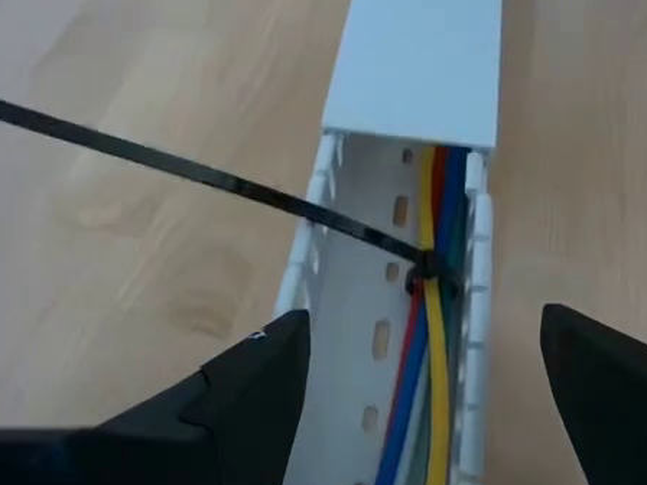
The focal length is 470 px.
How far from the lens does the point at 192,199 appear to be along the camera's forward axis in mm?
190

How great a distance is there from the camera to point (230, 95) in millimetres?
213

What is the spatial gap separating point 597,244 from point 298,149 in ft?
0.404

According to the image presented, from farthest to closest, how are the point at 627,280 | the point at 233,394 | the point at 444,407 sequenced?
1. the point at 627,280
2. the point at 444,407
3. the point at 233,394

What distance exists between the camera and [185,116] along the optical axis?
21.0 centimetres

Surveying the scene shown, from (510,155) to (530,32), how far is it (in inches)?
2.94

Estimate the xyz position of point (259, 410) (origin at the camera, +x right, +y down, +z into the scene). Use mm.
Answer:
(-10, 26, 74)

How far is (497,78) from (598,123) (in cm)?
9.2

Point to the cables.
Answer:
(436, 361)

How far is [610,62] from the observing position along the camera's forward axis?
201mm

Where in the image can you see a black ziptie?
(145,162)

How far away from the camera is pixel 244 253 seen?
6.99 inches

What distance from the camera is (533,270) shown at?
0.162 metres

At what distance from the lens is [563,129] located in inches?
7.40

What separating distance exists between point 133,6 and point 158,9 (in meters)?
0.013

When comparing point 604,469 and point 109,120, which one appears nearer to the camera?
point 604,469

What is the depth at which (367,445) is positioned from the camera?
13.5 cm

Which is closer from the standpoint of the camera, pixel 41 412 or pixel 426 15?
pixel 426 15

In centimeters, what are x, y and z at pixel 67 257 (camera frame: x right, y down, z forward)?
(-9.4, 0.6, 18.5)
